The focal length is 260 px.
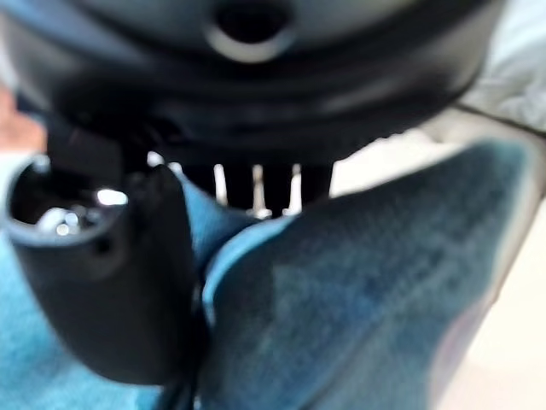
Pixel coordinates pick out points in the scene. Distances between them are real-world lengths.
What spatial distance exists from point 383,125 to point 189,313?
7.0cm

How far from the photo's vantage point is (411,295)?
9.5 cm

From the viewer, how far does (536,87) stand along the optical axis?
1.268 ft

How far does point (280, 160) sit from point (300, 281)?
0.144 feet

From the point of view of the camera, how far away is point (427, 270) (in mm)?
99

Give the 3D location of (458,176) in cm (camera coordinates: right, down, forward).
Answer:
(7.2, -1.4, 9.9)

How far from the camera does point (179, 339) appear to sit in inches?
2.72

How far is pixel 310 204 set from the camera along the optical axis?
0.103 meters

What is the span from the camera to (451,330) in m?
0.097

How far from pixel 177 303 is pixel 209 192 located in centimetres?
5.4

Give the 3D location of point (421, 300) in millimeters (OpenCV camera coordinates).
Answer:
(56, 33, 97)

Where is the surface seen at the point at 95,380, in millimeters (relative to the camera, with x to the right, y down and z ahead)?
(-78, 73, 113)

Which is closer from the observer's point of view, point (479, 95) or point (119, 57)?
point (119, 57)

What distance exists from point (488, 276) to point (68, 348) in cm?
14.4

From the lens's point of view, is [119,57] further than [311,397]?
No

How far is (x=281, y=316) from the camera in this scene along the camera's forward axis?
8.5 cm

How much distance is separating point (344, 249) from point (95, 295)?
7.5cm

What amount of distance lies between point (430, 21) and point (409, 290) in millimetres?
83

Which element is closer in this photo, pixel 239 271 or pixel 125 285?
pixel 125 285

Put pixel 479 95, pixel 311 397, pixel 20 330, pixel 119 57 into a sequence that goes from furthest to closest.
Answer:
pixel 479 95, pixel 20 330, pixel 311 397, pixel 119 57

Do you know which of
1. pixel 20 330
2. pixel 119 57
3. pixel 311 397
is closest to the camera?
pixel 119 57

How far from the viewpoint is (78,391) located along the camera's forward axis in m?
0.117

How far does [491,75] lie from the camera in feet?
1.360
